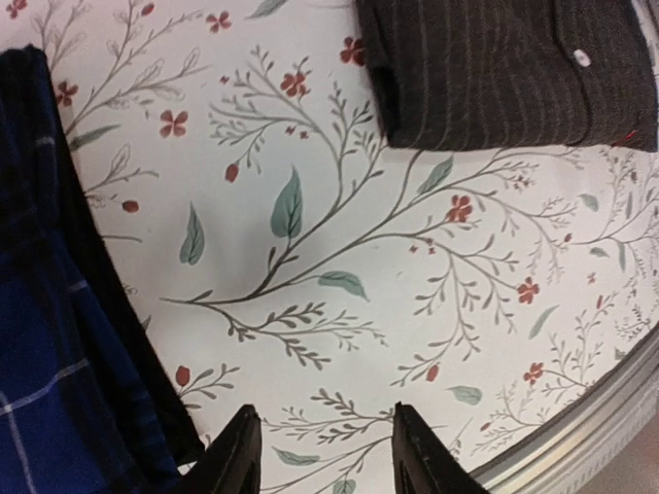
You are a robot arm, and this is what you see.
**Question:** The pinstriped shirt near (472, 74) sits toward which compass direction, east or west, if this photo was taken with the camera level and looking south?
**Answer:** west

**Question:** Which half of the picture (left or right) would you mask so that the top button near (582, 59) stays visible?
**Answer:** left

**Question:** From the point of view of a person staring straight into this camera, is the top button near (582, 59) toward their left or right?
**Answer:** left

